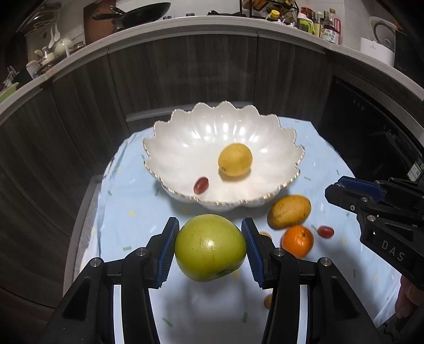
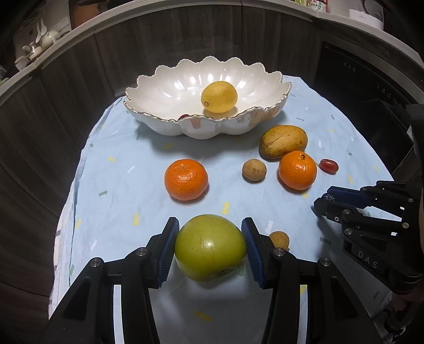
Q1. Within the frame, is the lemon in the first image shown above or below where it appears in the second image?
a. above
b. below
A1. b.

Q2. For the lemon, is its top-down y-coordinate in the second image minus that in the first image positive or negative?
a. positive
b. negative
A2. b.

